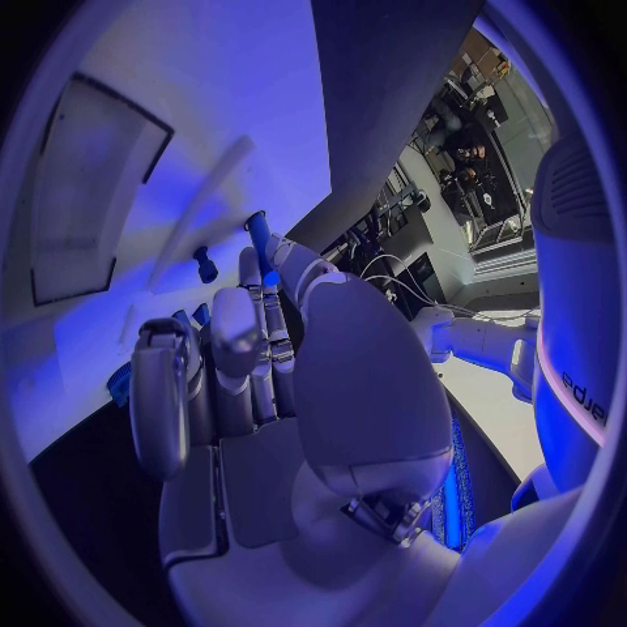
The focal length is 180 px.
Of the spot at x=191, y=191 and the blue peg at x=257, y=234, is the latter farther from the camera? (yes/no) Yes.
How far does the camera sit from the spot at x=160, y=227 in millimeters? Its depth is about 73 mm.
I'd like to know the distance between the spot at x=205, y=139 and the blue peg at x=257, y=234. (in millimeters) Looks like 72 mm.
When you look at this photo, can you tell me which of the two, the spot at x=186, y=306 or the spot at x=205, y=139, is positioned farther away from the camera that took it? Probably the spot at x=186, y=306.
